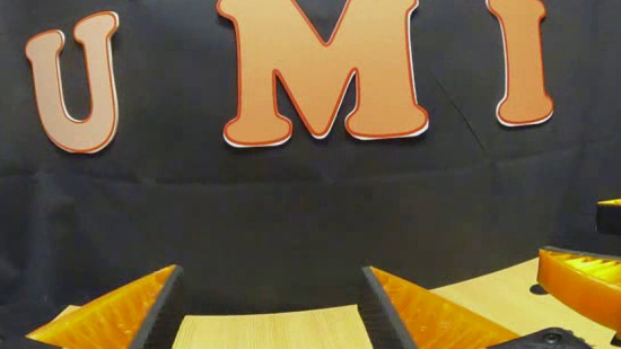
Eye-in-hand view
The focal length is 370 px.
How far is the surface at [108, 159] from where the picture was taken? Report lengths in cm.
59.2
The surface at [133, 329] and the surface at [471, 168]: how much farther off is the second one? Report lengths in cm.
48.7
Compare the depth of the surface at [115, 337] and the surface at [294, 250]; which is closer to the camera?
surface at [115, 337]
